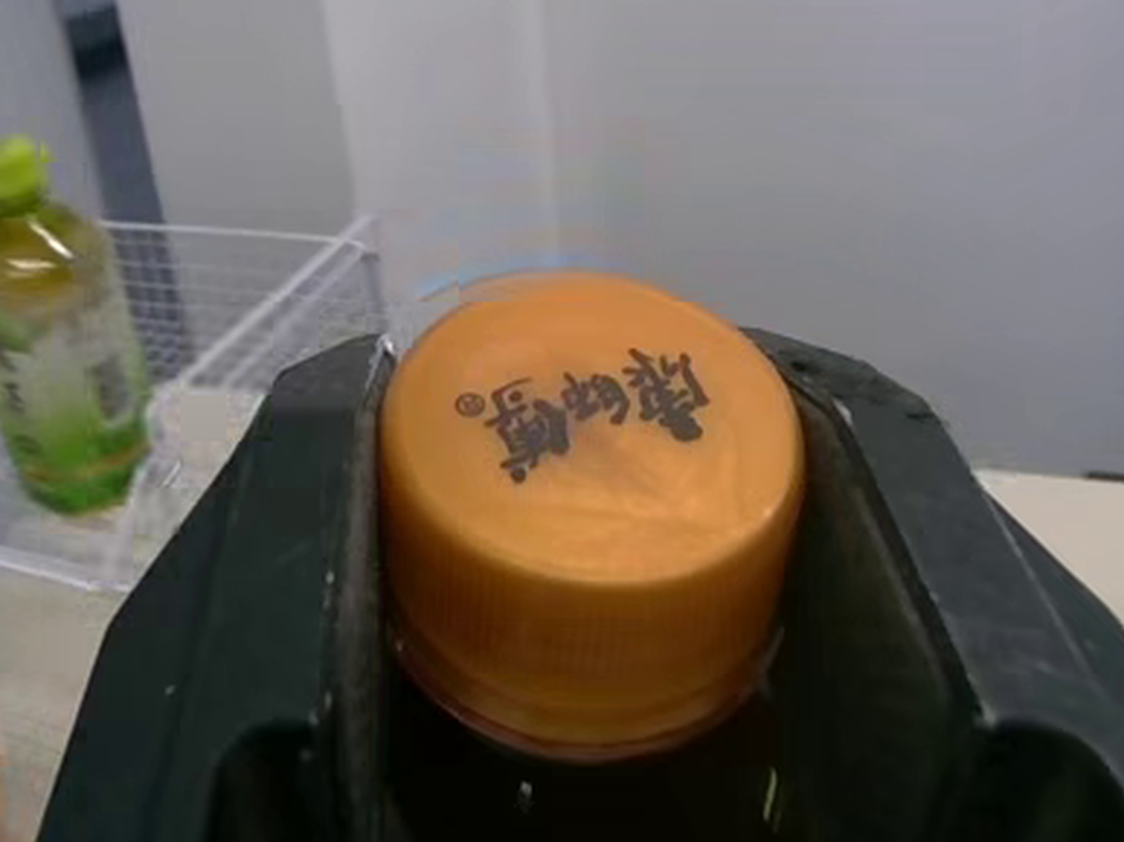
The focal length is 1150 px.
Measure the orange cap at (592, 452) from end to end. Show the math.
Real size ≈ 3.4 cm
Endpoints: (532, 756), (627, 280)
Apparent size = √((627 - 532)² + (756 - 280)²) = 485 px
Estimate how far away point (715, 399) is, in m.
0.079
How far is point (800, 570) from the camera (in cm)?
7.9
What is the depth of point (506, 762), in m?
0.078
